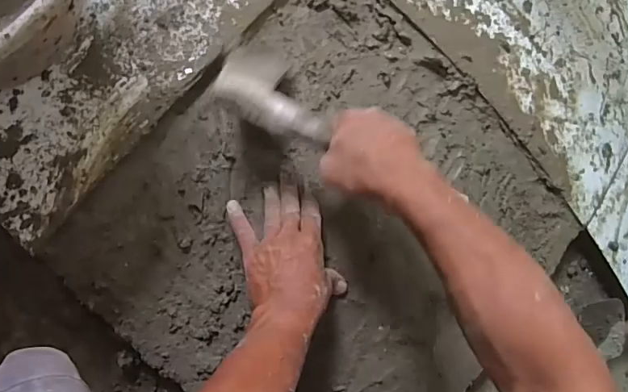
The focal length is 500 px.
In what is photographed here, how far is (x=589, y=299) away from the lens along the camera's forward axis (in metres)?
0.692

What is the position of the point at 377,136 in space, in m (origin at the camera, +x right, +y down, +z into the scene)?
(0.056, -0.051, 0.429)

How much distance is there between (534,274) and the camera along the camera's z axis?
326 mm

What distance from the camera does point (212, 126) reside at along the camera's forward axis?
52.6 cm

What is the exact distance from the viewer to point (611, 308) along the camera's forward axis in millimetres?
615

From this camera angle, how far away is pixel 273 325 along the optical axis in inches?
16.36

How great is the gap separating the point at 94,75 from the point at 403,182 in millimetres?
340

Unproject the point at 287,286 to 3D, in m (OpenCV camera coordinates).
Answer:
(-0.023, 0.083, 0.455)

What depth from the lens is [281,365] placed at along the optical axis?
1.227 ft

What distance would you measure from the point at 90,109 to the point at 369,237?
0.338 m

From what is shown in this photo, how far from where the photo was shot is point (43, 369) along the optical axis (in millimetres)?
248

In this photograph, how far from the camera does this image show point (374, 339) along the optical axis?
1.851ft

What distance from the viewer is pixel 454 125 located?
59.3 cm

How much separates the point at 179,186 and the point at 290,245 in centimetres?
14.2

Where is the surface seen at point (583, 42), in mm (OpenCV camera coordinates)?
(415, -222, 640)

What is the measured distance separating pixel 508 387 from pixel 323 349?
27.1 centimetres
